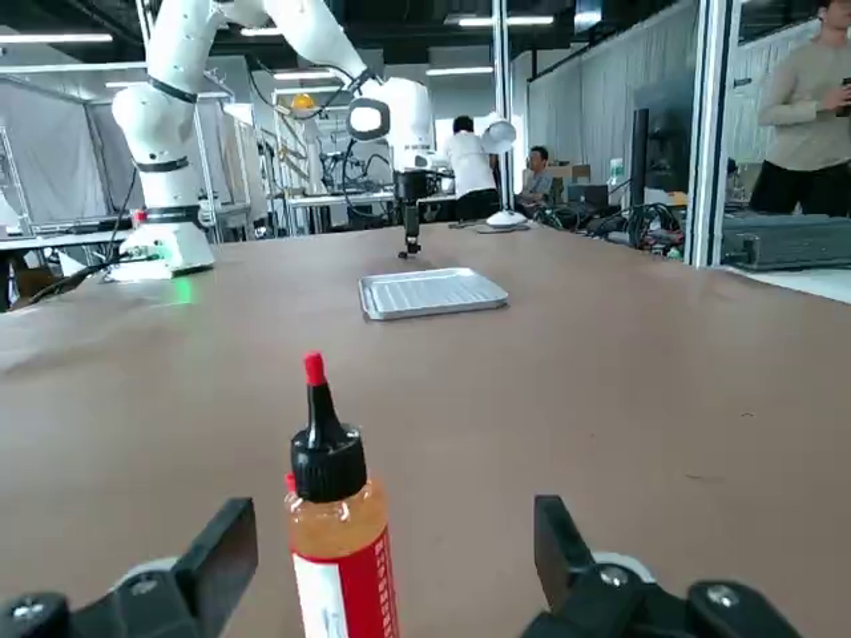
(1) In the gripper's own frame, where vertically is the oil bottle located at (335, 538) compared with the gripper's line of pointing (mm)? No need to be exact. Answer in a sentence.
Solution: Nudge it 10 millimetres down.
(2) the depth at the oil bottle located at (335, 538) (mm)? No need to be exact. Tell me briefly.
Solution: Maybe 153 millimetres.
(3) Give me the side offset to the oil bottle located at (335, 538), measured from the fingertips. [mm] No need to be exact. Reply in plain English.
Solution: 19 millimetres to the left to line up with the oil bottle located at (335, 538).
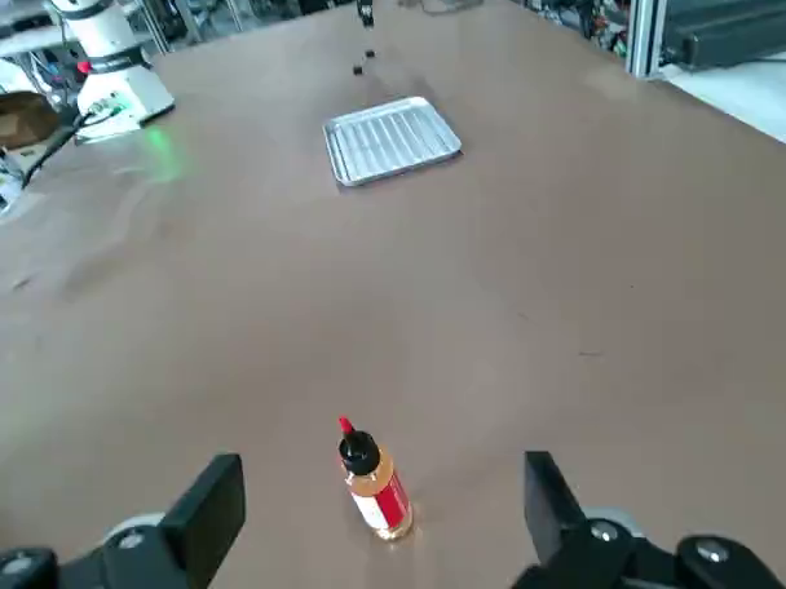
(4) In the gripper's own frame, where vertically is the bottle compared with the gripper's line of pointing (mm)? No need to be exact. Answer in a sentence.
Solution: Nudge it 84 millimetres down.
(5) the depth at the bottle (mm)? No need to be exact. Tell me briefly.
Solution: Maybe 305 millimetres.
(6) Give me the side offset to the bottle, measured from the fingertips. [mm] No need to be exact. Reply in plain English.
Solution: 18 millimetres to the left to line up with the bottle.
